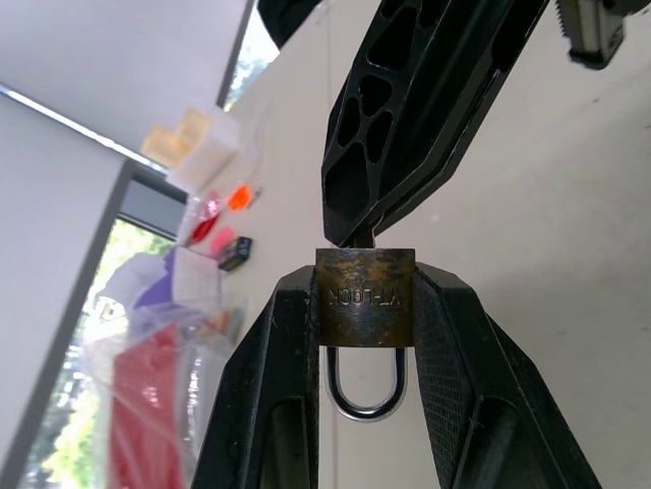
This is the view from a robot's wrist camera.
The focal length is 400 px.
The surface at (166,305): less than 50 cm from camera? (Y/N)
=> Y
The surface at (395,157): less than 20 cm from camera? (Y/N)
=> Y
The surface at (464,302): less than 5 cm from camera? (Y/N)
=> N
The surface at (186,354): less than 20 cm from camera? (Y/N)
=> N
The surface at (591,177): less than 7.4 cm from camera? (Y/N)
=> N
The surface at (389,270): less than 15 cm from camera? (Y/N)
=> Y
